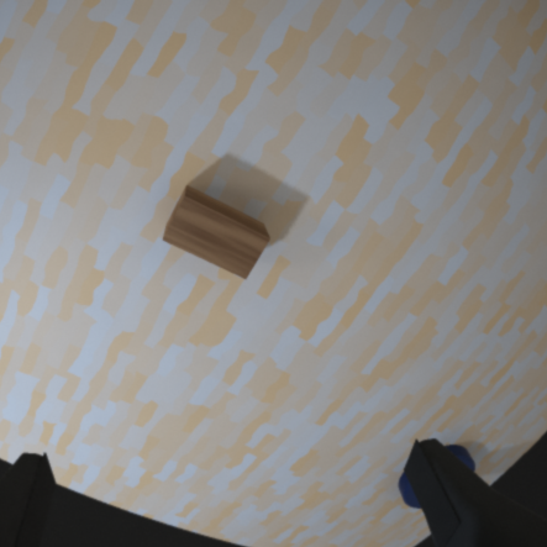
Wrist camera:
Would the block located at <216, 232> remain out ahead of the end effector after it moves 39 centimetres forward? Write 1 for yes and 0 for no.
0

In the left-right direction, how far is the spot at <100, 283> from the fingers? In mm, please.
77 millimetres to the left.

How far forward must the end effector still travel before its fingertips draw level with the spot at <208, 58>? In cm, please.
20.3 centimetres.

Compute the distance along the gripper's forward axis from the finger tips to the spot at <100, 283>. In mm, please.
207 millimetres.

